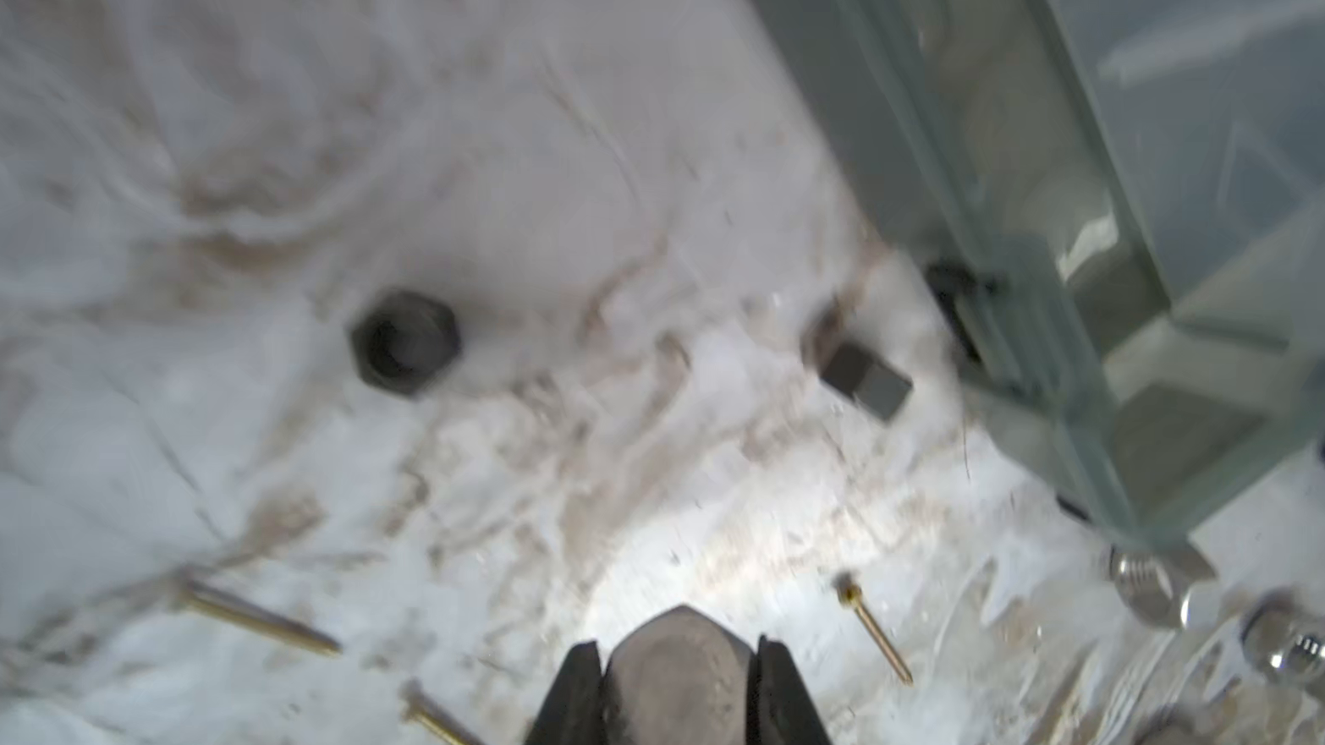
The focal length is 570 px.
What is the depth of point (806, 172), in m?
0.144
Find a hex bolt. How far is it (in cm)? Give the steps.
Location: (1283, 638)
Endpoints: (1273, 681), (1300, 612)
Size in pixels = sqrt((1300 - 1273)^2 + (681 - 612)^2) = 74 px
Physical size: about 2.3 cm
Depth = focal length * physical size / size in pixels = 570 * 2.3 / 74 = 17.7 cm
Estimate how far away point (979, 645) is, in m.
0.179
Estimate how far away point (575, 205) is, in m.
0.138
